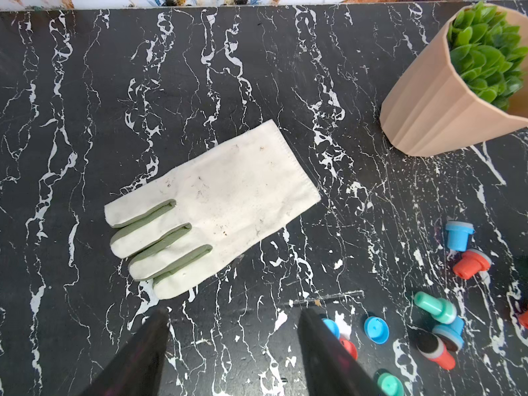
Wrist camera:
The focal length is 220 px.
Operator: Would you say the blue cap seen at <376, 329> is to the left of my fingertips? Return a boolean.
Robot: false
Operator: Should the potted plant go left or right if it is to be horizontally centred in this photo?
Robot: left
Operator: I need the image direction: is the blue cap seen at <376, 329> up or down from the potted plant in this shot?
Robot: down
